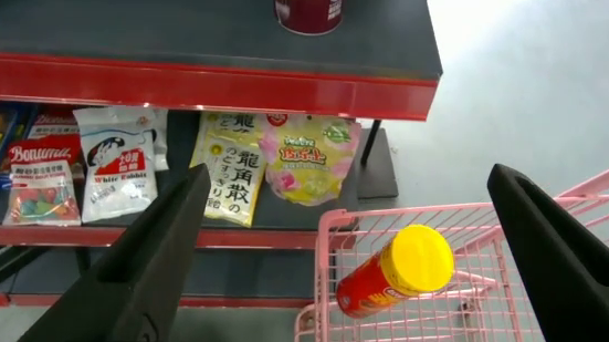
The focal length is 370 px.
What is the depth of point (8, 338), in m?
0.995
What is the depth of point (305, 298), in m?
1.003
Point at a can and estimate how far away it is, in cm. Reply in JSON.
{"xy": [407, 270], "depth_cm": 36.1}
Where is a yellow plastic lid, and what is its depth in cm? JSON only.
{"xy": [422, 254], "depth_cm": 37.1}
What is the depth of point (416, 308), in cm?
109.1
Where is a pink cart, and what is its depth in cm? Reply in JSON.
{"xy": [461, 333], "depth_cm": 107.9}
